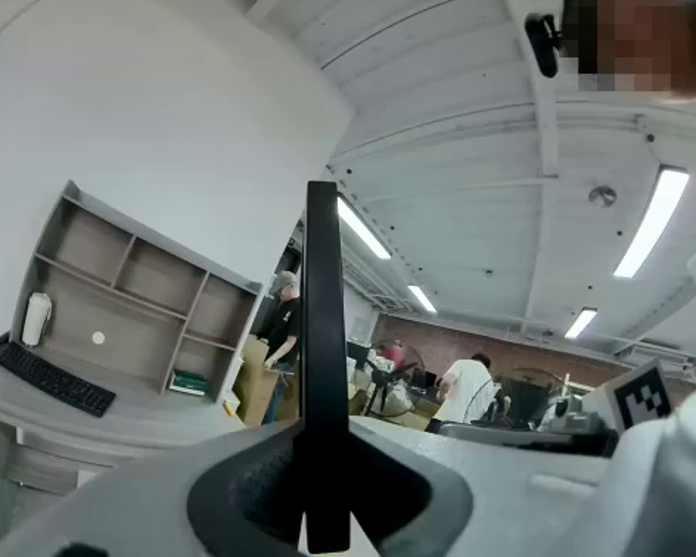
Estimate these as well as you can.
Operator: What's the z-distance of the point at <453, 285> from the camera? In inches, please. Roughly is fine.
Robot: approx. 153in
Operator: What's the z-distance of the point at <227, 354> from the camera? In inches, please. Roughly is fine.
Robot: approx. 36in
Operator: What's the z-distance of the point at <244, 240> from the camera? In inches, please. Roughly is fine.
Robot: approx. 41in
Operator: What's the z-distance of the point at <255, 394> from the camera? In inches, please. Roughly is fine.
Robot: approx. 56in
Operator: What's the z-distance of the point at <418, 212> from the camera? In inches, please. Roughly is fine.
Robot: approx. 103in
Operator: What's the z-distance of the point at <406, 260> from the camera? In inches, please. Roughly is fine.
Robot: approx. 150in
